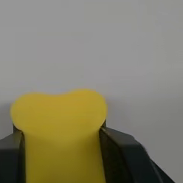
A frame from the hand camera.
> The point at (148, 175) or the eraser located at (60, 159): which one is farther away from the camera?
eraser located at (60, 159)
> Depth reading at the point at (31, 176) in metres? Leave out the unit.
0.086
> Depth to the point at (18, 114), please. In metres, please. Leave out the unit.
0.098
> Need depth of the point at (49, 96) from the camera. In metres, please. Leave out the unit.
0.105
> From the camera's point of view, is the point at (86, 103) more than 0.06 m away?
Yes.
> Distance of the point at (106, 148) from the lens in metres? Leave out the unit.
0.088
